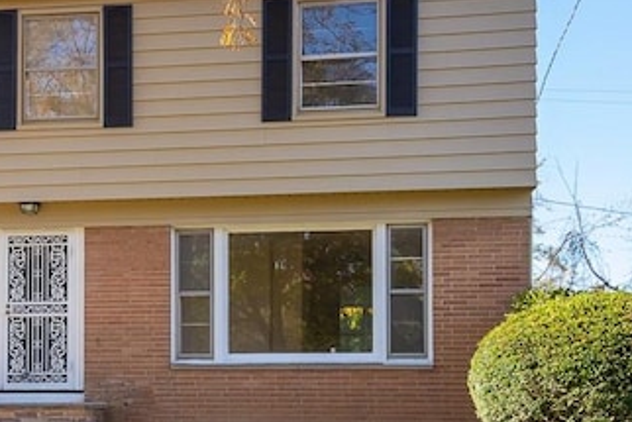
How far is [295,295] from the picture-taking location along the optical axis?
1179cm

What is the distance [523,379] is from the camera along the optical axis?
9.05 m

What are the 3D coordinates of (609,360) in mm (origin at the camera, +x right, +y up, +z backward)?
(2243, -1147, -8656)

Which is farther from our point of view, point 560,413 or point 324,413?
point 324,413

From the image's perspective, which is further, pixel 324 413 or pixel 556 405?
pixel 324 413

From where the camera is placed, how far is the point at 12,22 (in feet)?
38.8

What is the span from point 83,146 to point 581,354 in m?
5.70

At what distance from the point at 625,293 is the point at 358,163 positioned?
3.09m

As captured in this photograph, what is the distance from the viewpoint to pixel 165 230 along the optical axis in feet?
38.4

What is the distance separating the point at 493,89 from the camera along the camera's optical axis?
1133cm

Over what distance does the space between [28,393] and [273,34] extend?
4.71 m

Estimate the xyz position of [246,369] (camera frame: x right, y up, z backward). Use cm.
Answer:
(-74, -169, -1158)

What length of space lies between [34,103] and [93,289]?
216cm

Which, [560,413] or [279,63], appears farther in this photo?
[279,63]

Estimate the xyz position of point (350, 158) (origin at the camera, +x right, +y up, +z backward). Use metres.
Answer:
(0.35, 0.55, -11.41)

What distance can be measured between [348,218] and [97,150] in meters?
2.79

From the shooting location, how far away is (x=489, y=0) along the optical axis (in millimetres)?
11404

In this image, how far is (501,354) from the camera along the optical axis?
9.40 meters

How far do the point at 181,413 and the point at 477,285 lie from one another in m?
3.38

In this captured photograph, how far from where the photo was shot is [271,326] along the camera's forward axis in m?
11.8

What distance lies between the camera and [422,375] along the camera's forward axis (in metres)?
11.4
